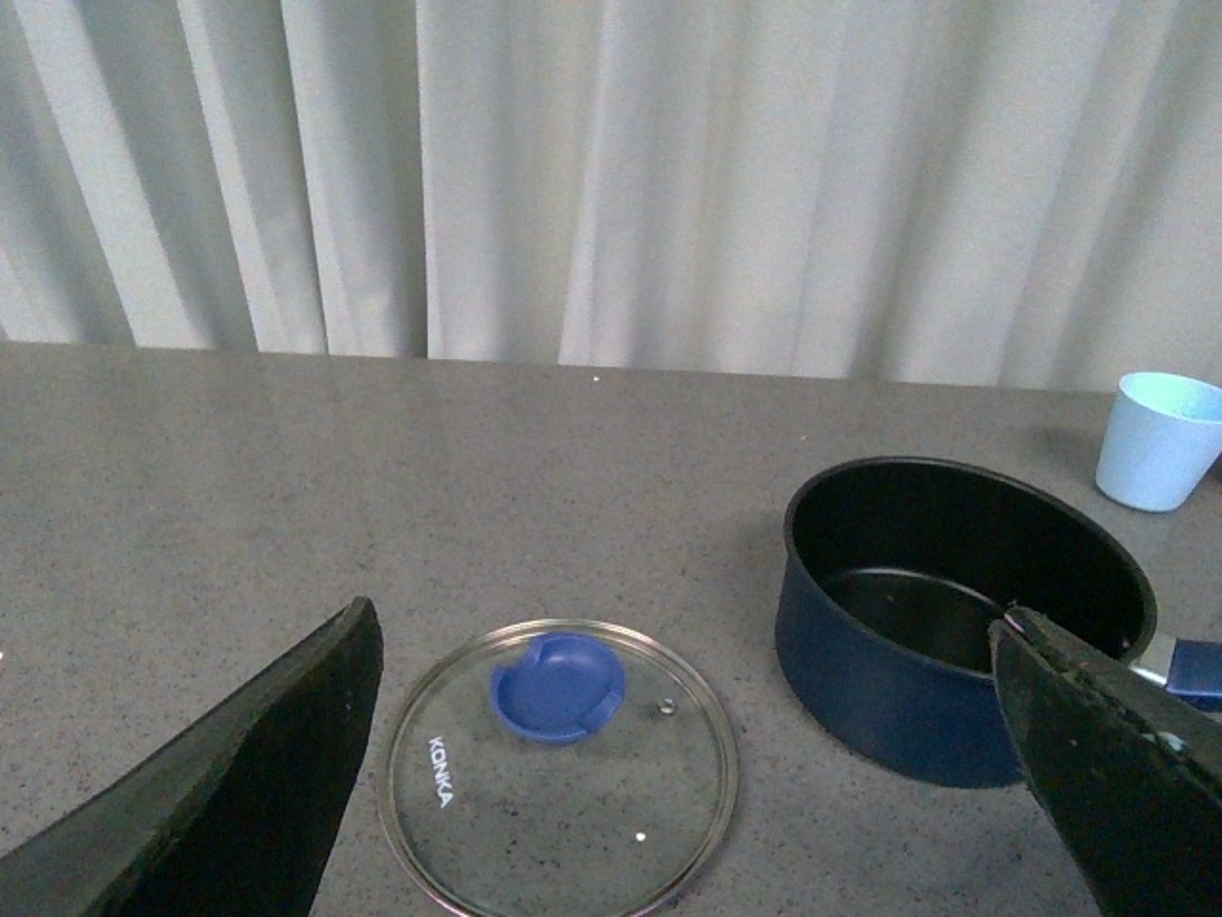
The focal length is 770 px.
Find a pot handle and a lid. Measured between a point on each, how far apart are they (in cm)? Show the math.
Pot handle: pixel (1186, 667), depth ≈ 32.4 cm
Lid: pixel (541, 793), depth ≈ 34.1 cm
Difference across the image ≈ 28.5 cm
Depth difference = 34.1 - 32.4 = 1.7 cm
Total distance = sqrt(difference across the image^2 + depth difference^2) = sqrt(28.5^2 + 1.7^2) = 28.6 cm
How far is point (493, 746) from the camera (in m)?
0.363
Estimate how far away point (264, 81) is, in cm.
62.8
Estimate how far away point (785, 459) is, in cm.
59.8
